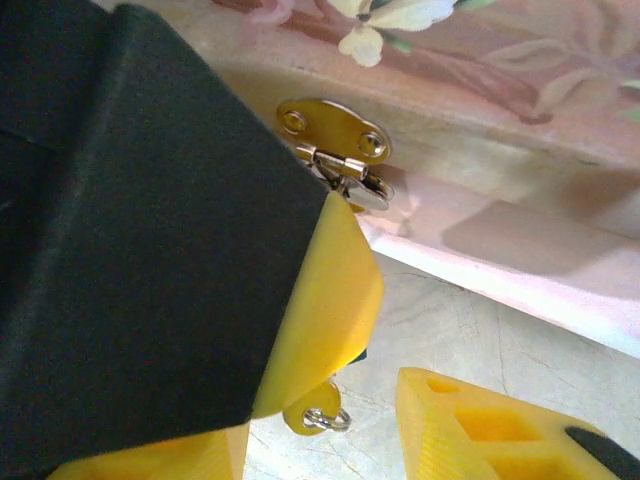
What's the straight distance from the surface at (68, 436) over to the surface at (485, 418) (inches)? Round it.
3 in.
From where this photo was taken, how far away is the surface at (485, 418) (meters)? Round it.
0.07 m.
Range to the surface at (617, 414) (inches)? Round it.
6 in.
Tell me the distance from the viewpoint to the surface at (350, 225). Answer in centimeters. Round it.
6 cm.
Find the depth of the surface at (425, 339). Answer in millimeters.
171 mm.
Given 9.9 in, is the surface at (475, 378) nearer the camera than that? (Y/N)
Y.
